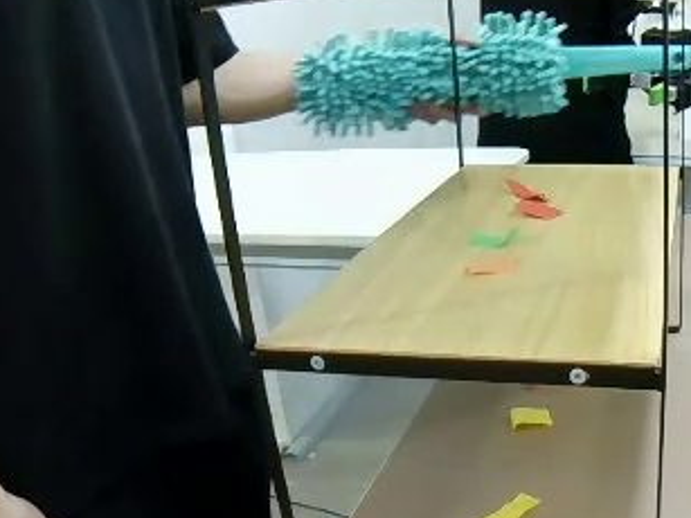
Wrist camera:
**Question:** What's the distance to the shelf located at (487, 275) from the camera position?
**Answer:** 456 millimeters.

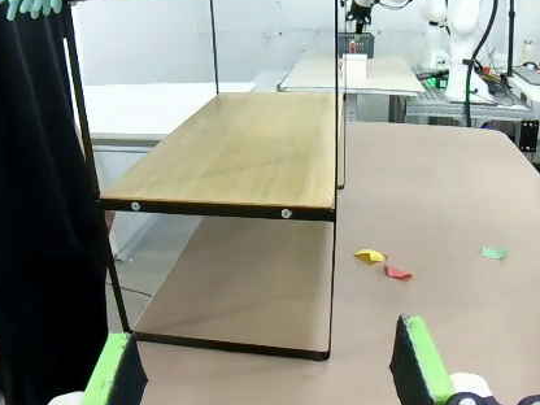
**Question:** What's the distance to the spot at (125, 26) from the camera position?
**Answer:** 2217 millimeters.

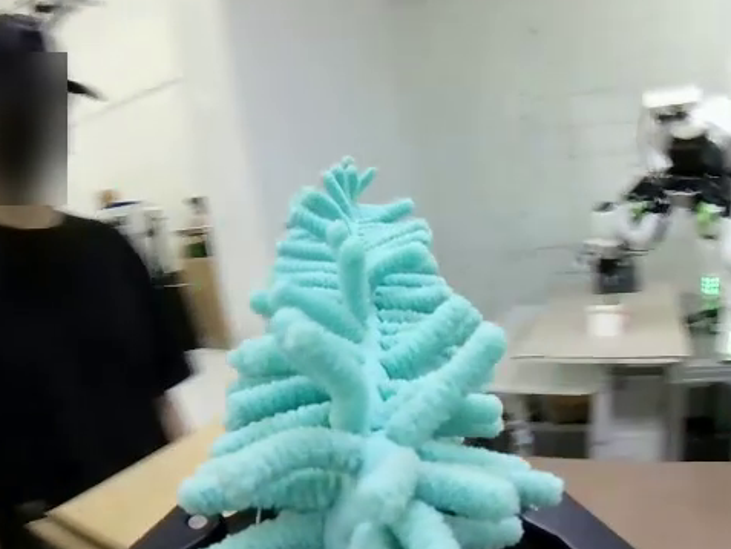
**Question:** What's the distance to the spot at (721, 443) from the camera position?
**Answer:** 1882 millimeters.

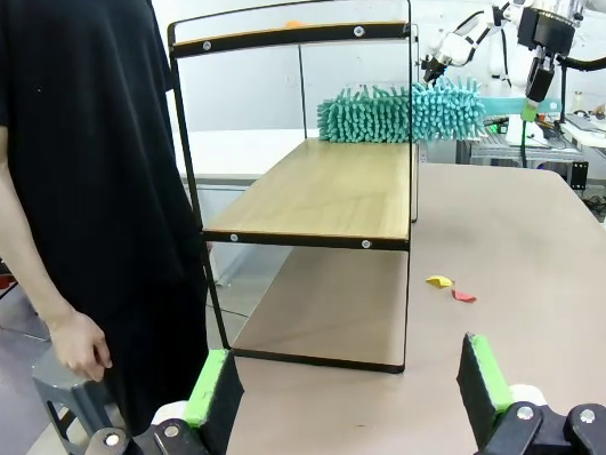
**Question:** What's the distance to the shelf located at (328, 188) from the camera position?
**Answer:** 477 millimeters.

